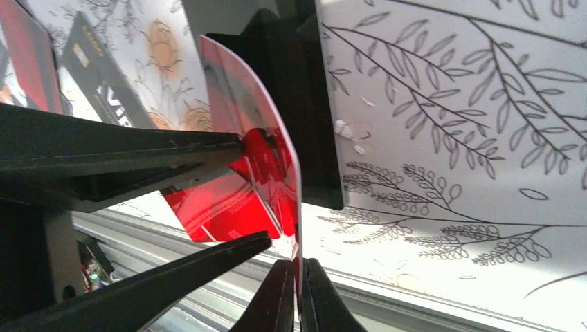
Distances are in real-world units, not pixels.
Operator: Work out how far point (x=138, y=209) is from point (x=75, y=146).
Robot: That's roughly 166 millimeters.
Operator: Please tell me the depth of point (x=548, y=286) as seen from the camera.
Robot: Somewhere near 82 millimeters.
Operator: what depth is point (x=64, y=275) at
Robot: The camera is 108 millimeters from point (x=64, y=275).
